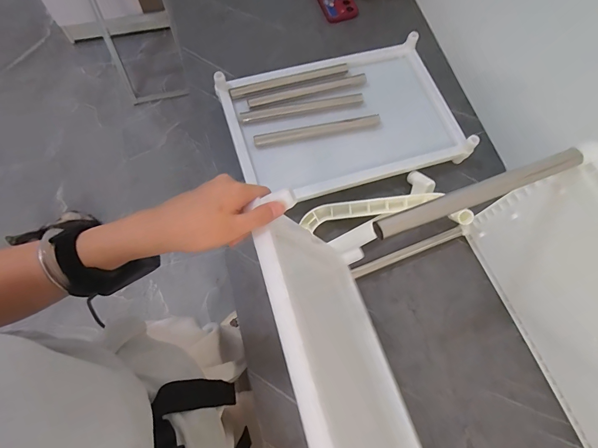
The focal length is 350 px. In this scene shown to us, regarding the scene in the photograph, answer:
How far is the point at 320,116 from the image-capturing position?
70.2cm

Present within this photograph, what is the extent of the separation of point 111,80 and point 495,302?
1.71 m

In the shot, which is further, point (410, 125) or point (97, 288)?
point (410, 125)

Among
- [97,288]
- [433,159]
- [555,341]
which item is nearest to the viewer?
[97,288]

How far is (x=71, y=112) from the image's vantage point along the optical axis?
1502 millimetres

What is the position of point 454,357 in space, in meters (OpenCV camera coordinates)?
(0.269, 0.230, 0.601)

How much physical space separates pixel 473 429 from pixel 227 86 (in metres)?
0.76

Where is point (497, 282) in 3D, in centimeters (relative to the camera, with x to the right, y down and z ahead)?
(35.6, 10.4, 62.3)

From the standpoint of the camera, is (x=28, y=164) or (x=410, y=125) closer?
(x=410, y=125)

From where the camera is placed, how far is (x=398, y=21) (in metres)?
0.83

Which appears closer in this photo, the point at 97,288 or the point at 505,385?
the point at 97,288

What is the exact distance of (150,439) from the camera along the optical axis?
0.914ft

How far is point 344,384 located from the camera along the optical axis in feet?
1.52

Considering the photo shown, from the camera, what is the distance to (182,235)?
0.32 meters

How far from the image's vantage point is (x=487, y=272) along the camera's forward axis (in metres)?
0.64

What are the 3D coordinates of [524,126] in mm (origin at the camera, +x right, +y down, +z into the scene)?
(576, -249, 889)

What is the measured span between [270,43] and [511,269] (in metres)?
0.70

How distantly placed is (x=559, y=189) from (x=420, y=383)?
0.37 m

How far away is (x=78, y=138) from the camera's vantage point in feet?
4.82

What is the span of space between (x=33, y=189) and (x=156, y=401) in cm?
153.4

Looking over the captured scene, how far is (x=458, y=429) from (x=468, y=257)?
0.29m

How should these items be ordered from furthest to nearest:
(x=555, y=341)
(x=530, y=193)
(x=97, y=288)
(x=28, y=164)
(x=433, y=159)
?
(x=28, y=164) → (x=433, y=159) → (x=555, y=341) → (x=530, y=193) → (x=97, y=288)

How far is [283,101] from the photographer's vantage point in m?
0.71
